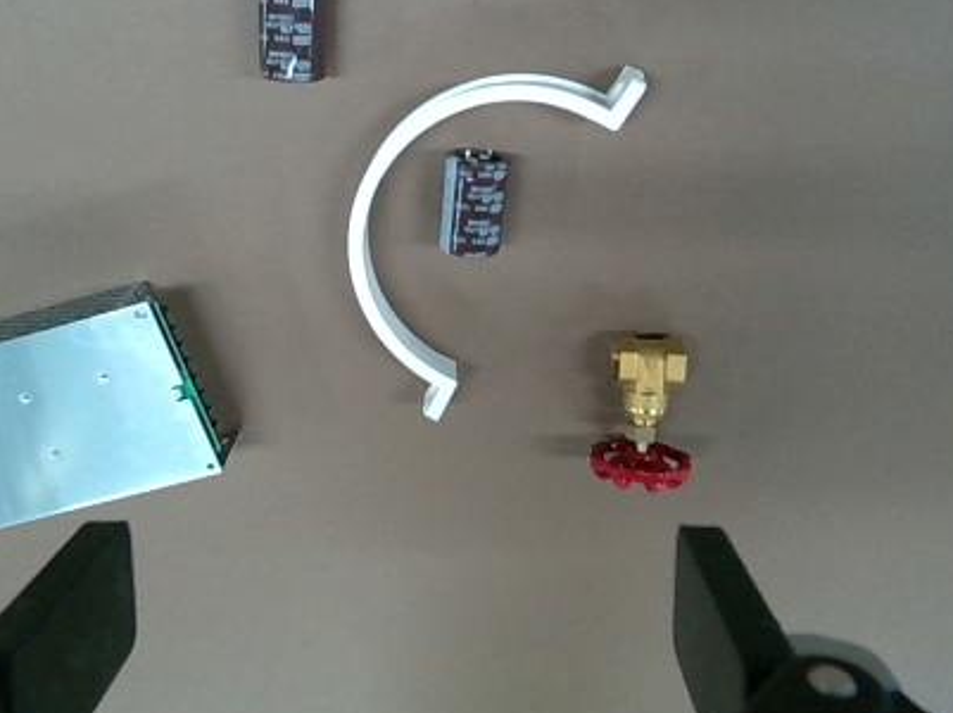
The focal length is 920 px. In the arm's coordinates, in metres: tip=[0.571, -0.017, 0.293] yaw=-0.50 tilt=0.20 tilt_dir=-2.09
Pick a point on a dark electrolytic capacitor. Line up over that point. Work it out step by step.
Dark electrolytic capacitor: at (471, 169)
Spot straight below the gripper: (440, 185)
Gap right in the image ≈ 0.014 m
Gap up in the image ≈ 0.009 m
Image right, in the arm's axes = (cos(yaw), sin(yaw)) = (cos(-0.50), sin(-0.50)) = (0.878, -0.479)
Image up, in the arm's axes = (-sin(yaw), cos(yaw)) = (0.479, 0.878)
Move = gap right · image right + gap up · image up = 0.014 · (0.878, -0.479) + 0.009 · (0.479, 0.878) = (0.017, 0.001) m
Goal = tip + move = (0.571, -0.017) + (0.017, 0.001) = (0.588, -0.016) m
Length of the move = √(0.017² + 0.001²) = 0.017 m
Lined up before the move (within 0.02 m)? 0.017 < 0.02, so yes
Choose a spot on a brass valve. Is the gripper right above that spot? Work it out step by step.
Brass valve: at (647, 360)
Spot straight below the gripper: (440, 185)
Gap right in the image ≈ 0.100 m
Gap up in the image ≈ -0.092 m
Image right, in the arm's axes = (cos(yaw), sin(yaw)) = (cos(-0.50), sin(-0.50)) = (0.878, -0.479)
Image up, in the arm's axes = (-sin(yaw), cos(yaw)) = (0.479, 0.878)
Move = gap right · image right + gap up · image up = 0.100 · (0.878, -0.479) + (-0.092) · (0.479, 0.878) = (0.044, -0.129) m
Goal = tip + move = (0.571, -0.017) + (0.044, -0.129) = (0.615, -0.146) m
Length of the move = √(0.044² + (-0.129)²) = 0.136 m
Lined up (within 0.02 m)? 0.136 ≥ 0.02, so no
